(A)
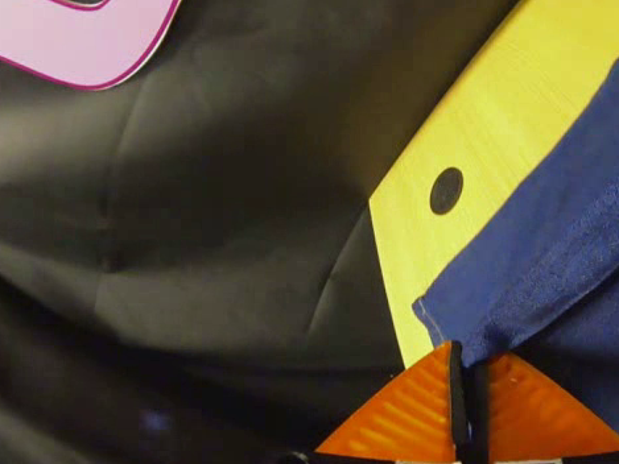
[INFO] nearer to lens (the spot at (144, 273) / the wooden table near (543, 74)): wooden table near (543, 74)
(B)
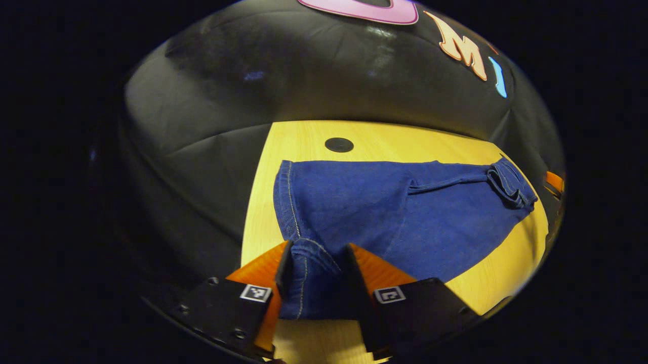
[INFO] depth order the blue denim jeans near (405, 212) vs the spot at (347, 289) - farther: blue denim jeans near (405, 212)
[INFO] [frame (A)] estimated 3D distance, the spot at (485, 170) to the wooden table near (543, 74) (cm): 12.5
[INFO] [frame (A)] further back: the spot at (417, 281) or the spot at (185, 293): spot at (185, 293)
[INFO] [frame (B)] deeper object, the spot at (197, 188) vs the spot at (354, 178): spot at (197, 188)
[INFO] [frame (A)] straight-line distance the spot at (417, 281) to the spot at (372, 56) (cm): 29.7
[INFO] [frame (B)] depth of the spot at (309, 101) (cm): 32.9
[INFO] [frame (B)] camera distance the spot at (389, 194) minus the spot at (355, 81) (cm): -9.9
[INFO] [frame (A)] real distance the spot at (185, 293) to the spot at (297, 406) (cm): 28.9
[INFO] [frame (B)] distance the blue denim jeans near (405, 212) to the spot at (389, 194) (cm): 3.2
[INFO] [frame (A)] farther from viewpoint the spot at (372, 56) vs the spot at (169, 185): spot at (169, 185)
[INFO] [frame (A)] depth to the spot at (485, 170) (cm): 38.1
